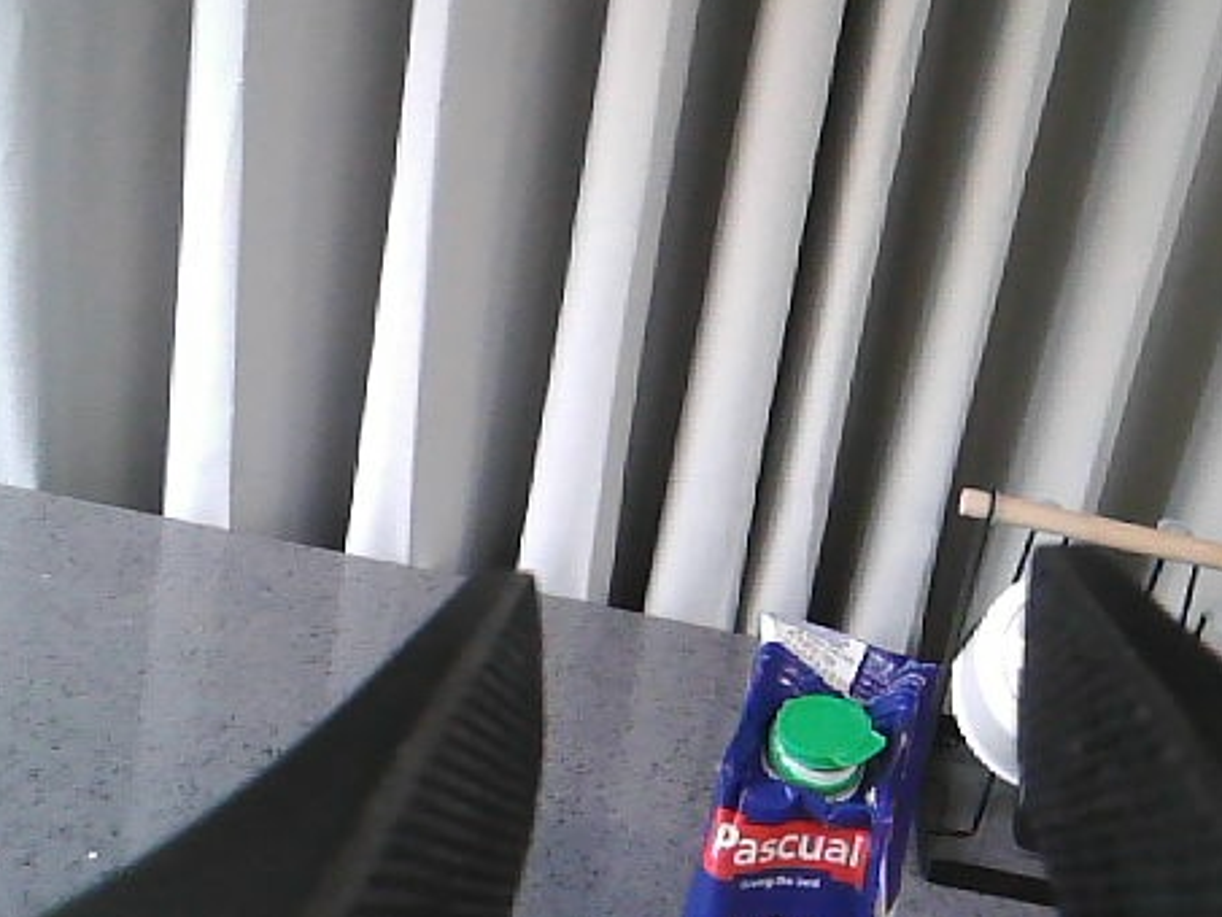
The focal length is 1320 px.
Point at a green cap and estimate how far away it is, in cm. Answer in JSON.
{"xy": [821, 740], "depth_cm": 40.9}
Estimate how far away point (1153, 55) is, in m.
0.730
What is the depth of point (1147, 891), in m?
0.088
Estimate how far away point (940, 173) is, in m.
0.777
